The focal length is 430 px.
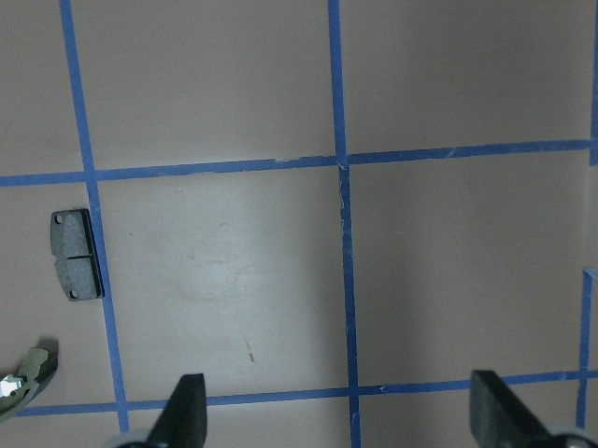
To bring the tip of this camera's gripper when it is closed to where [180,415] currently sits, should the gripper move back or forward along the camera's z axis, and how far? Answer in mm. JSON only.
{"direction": "back", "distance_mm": 42}

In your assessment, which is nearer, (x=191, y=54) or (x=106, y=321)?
(x=191, y=54)

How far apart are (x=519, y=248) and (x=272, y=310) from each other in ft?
0.829

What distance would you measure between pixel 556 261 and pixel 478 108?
172mm

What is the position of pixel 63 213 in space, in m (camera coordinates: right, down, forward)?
(-0.227, -0.012, 0.412)

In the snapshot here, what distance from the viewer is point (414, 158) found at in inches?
16.26

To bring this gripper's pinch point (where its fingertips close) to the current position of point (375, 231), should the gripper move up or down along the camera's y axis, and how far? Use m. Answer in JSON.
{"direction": "up", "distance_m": 0.052}

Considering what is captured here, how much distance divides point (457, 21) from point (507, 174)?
149 millimetres

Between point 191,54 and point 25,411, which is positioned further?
point 25,411

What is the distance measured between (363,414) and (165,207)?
0.295 meters

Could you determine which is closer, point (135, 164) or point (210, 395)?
point (135, 164)

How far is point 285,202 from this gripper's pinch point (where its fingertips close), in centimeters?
27.2

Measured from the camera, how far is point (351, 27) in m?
0.394

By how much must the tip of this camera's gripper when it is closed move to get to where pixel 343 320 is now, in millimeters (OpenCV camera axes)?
(30, 39, 279)

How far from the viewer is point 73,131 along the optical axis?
0.405m

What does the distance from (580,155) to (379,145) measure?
19.4 cm

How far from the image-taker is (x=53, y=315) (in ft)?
1.422

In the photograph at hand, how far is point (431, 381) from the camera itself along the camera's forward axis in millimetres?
451

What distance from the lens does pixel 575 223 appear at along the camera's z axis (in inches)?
16.76

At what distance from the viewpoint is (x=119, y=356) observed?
1.450 feet

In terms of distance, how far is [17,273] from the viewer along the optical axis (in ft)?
1.397

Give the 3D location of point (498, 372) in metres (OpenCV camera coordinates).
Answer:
(0.205, 0.153, 0.451)

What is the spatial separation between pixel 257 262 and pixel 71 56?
0.839ft

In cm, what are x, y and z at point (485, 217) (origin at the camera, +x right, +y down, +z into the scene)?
(18.0, -0.8, 42.3)

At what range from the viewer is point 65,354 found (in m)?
0.440
